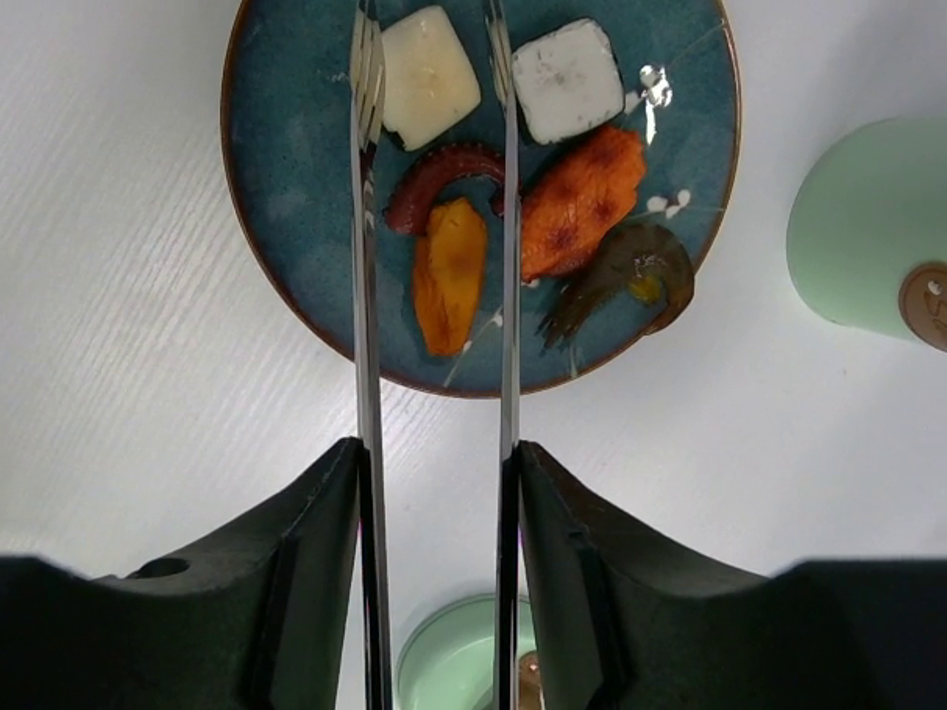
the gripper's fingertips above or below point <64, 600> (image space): above
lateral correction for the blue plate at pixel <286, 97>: left
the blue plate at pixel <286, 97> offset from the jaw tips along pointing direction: 6.1 in
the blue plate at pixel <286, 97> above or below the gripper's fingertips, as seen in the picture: above
